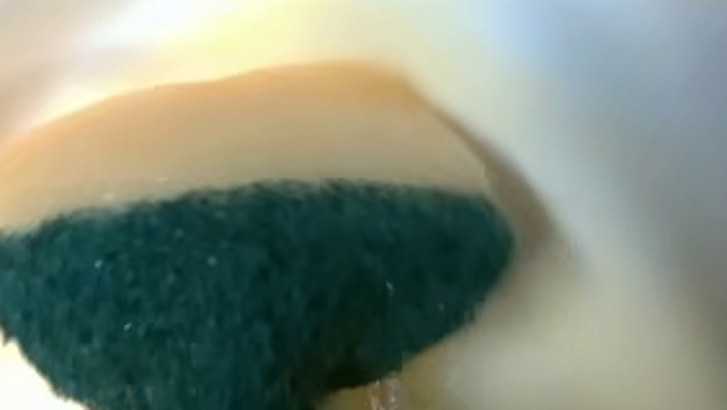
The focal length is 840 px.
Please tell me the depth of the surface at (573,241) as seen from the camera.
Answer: Approximately 3.9 in.
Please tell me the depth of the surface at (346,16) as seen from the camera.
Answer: Approximately 3.7 in.
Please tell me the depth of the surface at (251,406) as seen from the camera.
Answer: Approximately 2.9 in.
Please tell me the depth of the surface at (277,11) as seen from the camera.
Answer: Approximately 3.8 in.
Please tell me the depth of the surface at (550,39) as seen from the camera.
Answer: Approximately 3.7 in.
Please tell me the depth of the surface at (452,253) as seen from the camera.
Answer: Approximately 3.5 in.
